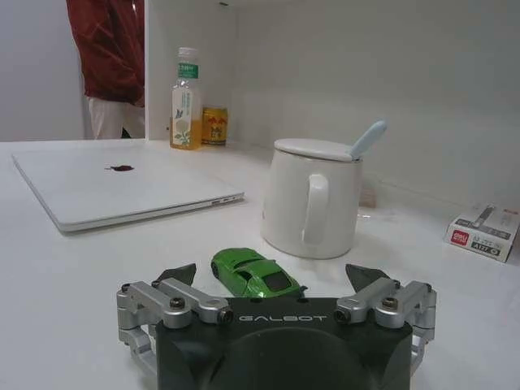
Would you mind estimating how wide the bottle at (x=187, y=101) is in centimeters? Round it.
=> 6 cm
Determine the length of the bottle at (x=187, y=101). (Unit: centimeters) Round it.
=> 20 cm
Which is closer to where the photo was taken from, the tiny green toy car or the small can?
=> The tiny green toy car
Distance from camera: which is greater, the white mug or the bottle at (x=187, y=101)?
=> The bottle
